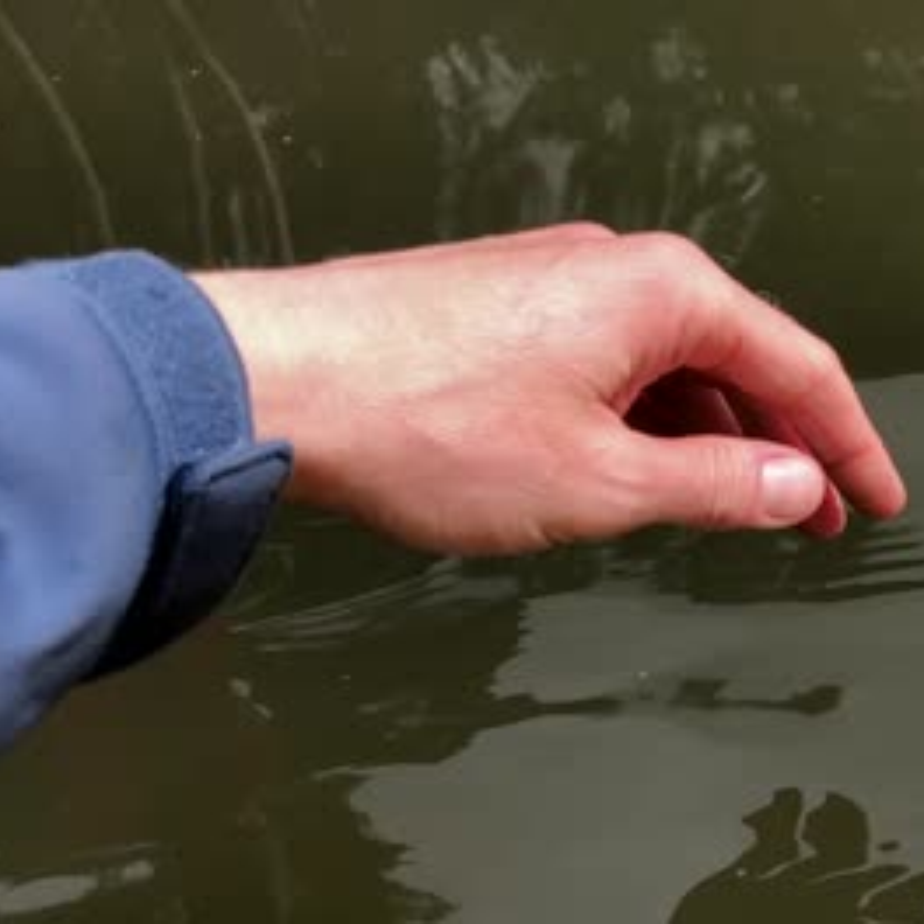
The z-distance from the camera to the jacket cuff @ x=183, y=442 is 86 cm.
